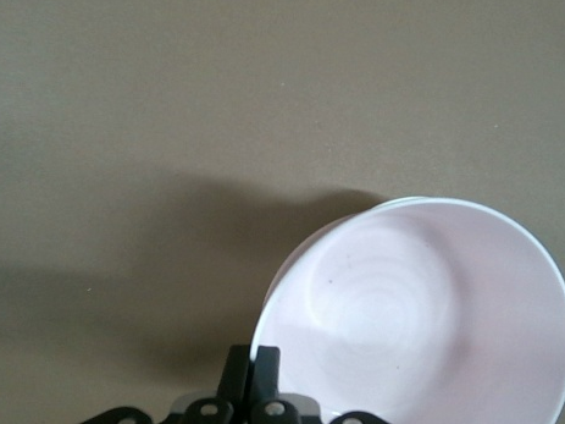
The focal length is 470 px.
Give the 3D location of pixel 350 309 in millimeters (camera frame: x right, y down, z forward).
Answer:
(30, 43, 208)

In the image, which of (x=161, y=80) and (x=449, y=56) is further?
(x=449, y=56)

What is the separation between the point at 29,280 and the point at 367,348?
0.558ft

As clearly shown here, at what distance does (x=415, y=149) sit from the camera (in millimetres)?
280

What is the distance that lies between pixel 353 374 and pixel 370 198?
0.347 feet

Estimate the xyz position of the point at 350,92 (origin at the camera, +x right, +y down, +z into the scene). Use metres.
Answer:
(0.039, -0.068, 0.269)

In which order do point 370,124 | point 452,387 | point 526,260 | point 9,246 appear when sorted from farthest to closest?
1. point 370,124
2. point 9,246
3. point 452,387
4. point 526,260

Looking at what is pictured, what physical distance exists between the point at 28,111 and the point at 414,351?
21.6cm

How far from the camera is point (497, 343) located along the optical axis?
0.622 feet

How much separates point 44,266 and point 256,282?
0.360 ft

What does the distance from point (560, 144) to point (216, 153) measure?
22.0 centimetres

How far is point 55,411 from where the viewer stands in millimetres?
245

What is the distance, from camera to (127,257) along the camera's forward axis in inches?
9.75

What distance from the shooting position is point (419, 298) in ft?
0.687

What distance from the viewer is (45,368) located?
0.242 m

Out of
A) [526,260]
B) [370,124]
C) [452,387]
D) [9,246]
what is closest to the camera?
[526,260]

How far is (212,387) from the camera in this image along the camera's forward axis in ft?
0.855

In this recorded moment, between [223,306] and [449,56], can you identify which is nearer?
[223,306]

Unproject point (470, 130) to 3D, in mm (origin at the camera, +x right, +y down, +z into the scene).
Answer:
(114, -50, 287)

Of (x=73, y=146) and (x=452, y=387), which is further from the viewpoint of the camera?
(x=73, y=146)

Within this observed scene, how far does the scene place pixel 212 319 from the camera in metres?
0.259

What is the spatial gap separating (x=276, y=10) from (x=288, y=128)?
0.209ft

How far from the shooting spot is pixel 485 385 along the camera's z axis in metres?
0.188
